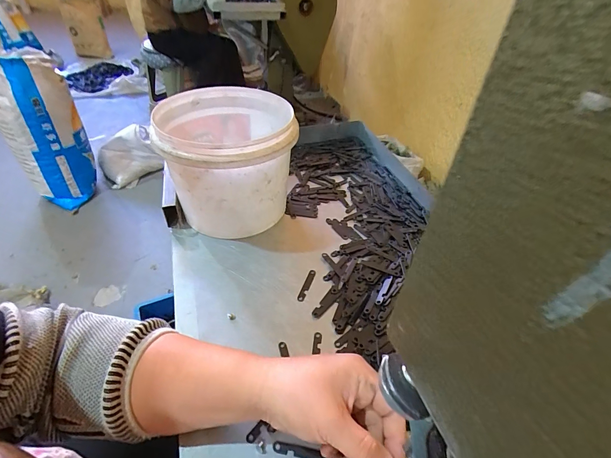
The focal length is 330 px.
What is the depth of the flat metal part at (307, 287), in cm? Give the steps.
Edges: (314, 270), (299, 301)
Actual size ≈ 4.5 cm
Size in the image = sqrt((314 - 299)^2 + (301 - 270)^2) = 34 px
Depth = focal length * actual size / size in the image = 330 * 4.5 / 34 = 43.7 cm
